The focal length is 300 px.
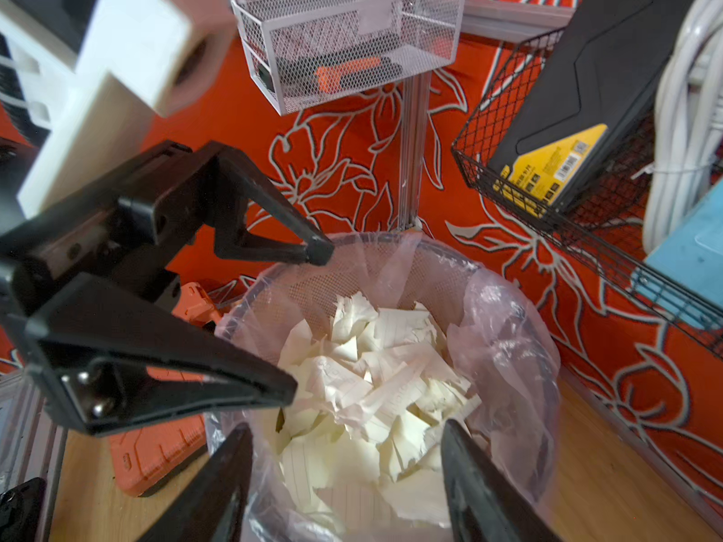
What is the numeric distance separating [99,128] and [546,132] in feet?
1.03

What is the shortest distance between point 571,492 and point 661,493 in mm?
101

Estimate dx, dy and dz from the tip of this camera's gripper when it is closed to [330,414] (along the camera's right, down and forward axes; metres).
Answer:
(-0.022, 0.058, 0.147)

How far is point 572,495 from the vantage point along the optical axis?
38.3 centimetres

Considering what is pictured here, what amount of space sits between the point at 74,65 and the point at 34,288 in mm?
65

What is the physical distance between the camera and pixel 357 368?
280mm

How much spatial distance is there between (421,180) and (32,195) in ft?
2.14

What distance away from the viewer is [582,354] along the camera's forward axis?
0.47m

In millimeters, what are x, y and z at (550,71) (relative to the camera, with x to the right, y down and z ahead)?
(163, -162, 268)

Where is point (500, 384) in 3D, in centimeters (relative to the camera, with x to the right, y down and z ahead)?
(9.7, 7.4, 21.9)

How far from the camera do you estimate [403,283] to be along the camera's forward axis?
12.28 inches

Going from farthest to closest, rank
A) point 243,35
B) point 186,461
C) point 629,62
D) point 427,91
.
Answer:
1. point 427,91
2. point 186,461
3. point 243,35
4. point 629,62

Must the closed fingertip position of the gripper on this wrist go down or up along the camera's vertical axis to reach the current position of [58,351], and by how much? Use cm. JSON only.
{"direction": "up", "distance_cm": 2.6}

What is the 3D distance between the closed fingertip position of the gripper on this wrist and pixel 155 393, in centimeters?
8.4

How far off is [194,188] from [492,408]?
23.7 cm

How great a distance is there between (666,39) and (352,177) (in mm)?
481

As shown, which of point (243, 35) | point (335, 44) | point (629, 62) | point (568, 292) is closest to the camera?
point (629, 62)

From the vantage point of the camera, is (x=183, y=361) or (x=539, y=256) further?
(x=539, y=256)

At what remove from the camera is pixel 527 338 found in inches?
8.54

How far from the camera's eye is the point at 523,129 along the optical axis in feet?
0.94

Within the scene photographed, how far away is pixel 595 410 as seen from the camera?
0.46m

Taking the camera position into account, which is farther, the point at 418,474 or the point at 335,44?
the point at 335,44

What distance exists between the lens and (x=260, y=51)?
31.2cm

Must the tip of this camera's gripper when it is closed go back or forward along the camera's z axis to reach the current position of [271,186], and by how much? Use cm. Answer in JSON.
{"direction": "forward", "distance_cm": 7.3}

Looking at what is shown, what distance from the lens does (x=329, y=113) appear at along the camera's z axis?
1.740ft

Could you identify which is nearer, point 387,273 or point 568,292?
point 387,273

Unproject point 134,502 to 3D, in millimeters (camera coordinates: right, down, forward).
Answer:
(-298, 283, 390)
